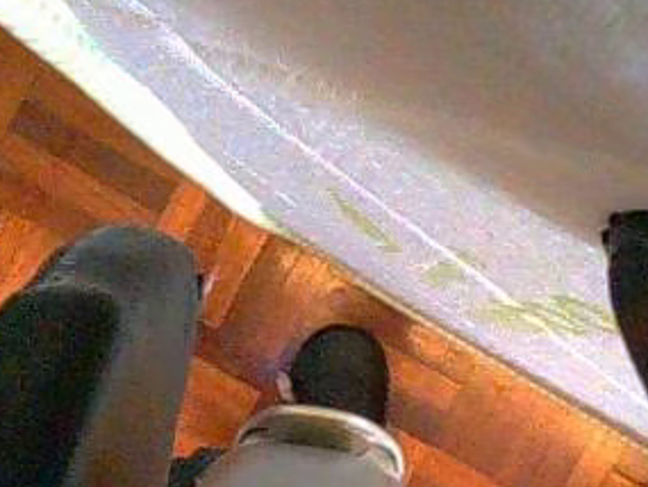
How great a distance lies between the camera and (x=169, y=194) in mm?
675

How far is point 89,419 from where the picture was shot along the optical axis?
0.065 m

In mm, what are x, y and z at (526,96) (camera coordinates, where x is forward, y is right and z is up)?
(86, 19, 14)

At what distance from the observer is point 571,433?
64.8cm

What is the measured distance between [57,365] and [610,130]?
0.164 feet

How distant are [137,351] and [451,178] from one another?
0.071m

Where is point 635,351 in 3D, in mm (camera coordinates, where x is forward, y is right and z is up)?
(91, 32, -11)

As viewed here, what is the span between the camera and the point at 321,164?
194 mm

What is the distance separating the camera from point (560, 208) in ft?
0.378

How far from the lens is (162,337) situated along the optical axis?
0.087 metres

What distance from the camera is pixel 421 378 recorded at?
25.90 inches

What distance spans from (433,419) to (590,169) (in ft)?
1.895

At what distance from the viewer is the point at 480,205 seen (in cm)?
13.9

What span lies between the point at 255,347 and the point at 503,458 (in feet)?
0.646

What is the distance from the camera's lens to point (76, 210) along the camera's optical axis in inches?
26.83

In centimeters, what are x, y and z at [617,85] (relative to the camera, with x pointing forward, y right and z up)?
(7.1, 2.3, 1.2)

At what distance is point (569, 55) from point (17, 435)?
49 millimetres
